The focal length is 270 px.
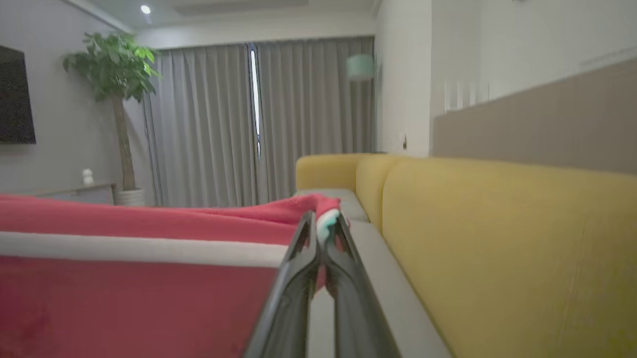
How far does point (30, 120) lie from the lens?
6.837ft

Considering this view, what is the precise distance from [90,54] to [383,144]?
2.989 meters

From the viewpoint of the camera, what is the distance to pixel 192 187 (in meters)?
3.606

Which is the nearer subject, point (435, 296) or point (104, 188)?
point (435, 296)

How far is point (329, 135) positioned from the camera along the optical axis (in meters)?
3.474

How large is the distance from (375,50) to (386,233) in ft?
8.927

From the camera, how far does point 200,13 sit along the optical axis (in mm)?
3235

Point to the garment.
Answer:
(102, 285)

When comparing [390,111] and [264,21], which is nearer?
[390,111]

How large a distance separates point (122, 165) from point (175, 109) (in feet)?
3.336

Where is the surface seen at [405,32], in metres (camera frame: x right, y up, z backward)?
(0.632, 1.064, -2.048)

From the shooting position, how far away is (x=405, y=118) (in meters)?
2.089

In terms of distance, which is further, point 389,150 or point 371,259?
point 389,150

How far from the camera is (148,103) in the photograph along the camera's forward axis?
353.3 centimetres

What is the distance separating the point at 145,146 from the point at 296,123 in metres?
1.968

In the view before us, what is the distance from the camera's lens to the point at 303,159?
275.4cm

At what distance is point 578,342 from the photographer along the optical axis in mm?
303

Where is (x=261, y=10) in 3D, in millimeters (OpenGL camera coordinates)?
(-656, 1943, -3261)
